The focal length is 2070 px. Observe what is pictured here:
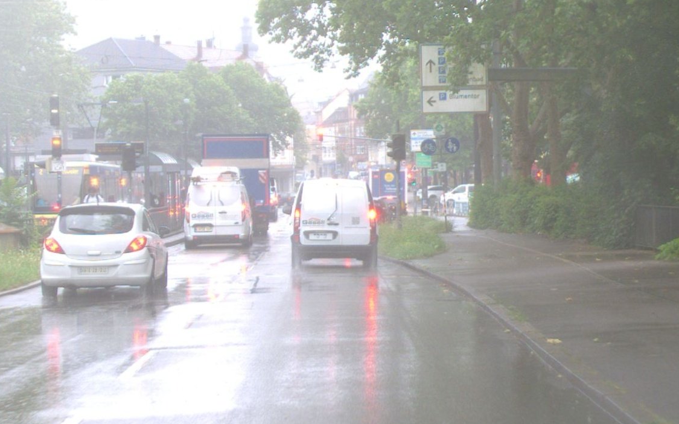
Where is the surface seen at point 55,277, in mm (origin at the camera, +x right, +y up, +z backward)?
(-4193, -970, -30731)

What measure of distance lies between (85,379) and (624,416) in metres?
17.6

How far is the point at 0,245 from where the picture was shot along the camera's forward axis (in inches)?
1492

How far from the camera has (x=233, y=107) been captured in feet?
257

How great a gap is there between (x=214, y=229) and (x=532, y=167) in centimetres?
1630

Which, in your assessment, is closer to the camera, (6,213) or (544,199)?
(6,213)

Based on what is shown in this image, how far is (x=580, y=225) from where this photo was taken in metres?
53.3

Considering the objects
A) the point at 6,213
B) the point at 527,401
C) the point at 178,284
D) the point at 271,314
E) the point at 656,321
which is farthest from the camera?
the point at 271,314

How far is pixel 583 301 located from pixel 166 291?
7098mm

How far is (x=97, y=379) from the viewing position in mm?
30655

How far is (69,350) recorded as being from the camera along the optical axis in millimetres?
30793

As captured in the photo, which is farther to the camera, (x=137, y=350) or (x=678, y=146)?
(x=678, y=146)

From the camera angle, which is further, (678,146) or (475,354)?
(475,354)

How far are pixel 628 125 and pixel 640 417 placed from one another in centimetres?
3125

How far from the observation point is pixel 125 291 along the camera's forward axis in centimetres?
3063

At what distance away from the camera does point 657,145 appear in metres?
44.2

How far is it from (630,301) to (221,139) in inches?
2111

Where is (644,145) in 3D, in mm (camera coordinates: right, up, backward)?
(6655, 1448, -44986)

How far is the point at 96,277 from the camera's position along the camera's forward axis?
101 ft

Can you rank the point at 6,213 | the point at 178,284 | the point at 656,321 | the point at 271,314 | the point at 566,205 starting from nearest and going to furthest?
the point at 656,321, the point at 178,284, the point at 6,213, the point at 566,205, the point at 271,314

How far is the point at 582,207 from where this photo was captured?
175 ft

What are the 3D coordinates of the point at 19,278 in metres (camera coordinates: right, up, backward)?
(-5.13, -1.06, -33.32)

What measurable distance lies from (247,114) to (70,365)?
4787 cm
